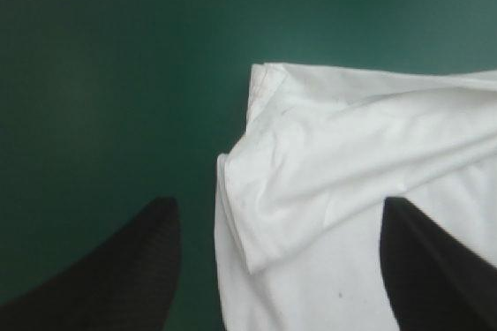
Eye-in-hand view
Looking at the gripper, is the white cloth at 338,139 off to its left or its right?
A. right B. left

A

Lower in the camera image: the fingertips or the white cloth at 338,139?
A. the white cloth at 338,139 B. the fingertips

B

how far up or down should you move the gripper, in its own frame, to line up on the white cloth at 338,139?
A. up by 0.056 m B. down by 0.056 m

B

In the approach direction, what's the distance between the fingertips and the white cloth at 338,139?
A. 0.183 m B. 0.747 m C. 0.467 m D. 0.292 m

A

